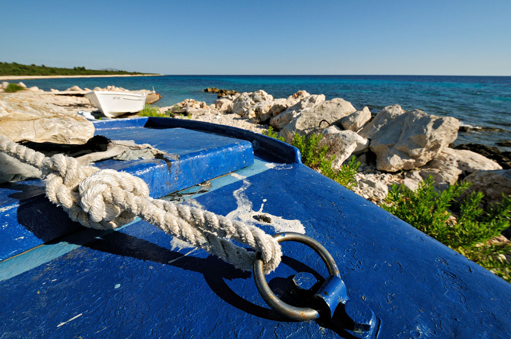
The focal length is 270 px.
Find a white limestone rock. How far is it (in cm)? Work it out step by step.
Position in the image: (408, 138)
Edges: (361, 136), (457, 132)
Apparent size = √((457 − 361)² + (136 − 132)²) = 96 px
Actual size ≈ 73.0 cm
Depth = focal length × actual size ÷ apparent size = 270 × 73.0 ÷ 96 = 205.3 cm
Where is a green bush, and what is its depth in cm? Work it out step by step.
Position in the image: (320, 158)
Edges: (269, 126), (354, 181)
Apparent size = √((354 − 269)² + (181 − 126)²) = 101 px
Actual size ≈ 66.8 cm
Depth = focal length × actual size ÷ apparent size = 270 × 66.8 ÷ 101 = 178.6 cm
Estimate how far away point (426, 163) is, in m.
2.096
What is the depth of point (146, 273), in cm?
70.1
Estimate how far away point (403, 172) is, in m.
2.112
